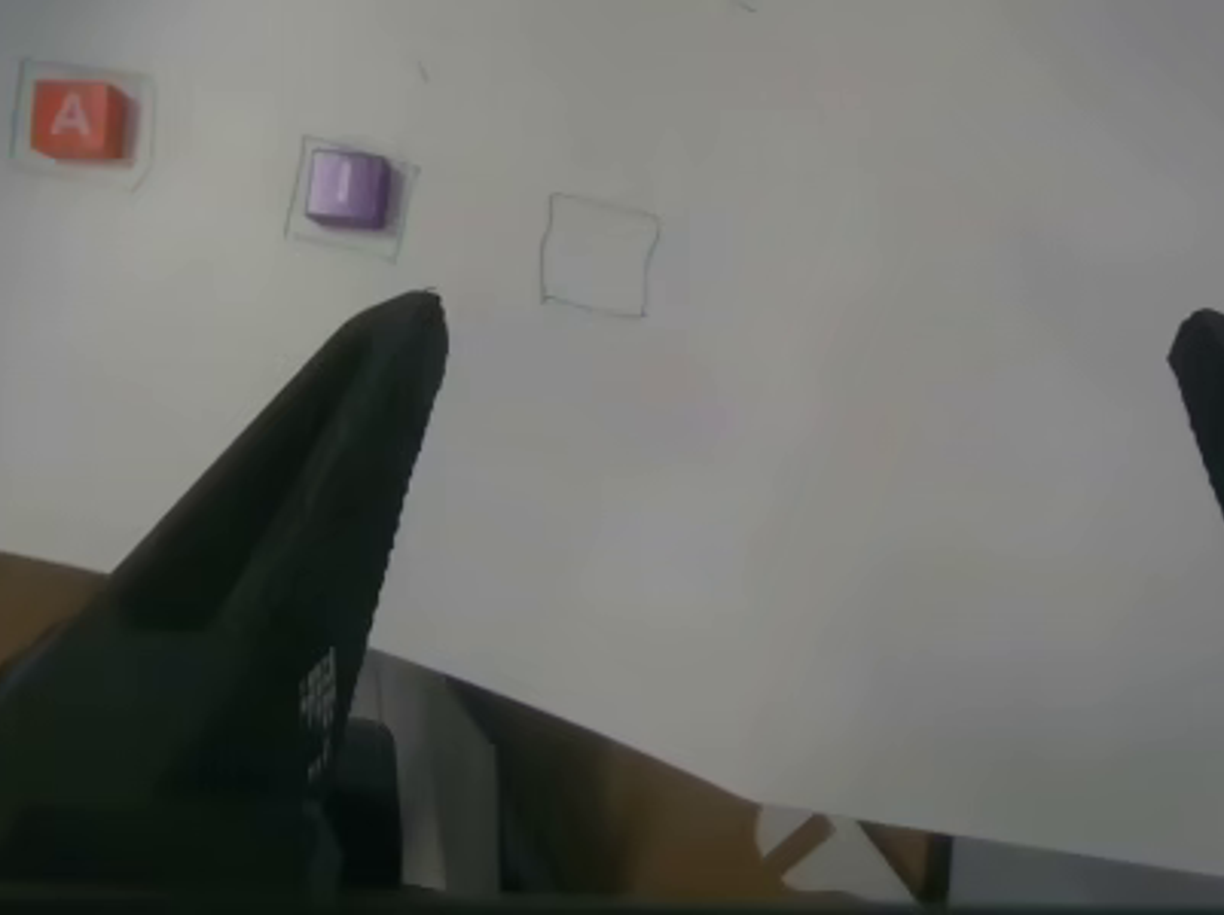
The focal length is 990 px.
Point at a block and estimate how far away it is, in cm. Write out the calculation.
Pixel: (77, 135)
Edge pixels: (79, 80), (79, 160)
Span in the image = 160 − 80 = 80 px
True span ≈ 3.3 cm
Depth = focal length × true span / span in the image = 990 × 3.3 / 80 = 40.8 cm
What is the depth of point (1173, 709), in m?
0.453
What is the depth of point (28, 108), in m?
0.422
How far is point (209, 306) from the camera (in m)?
0.424
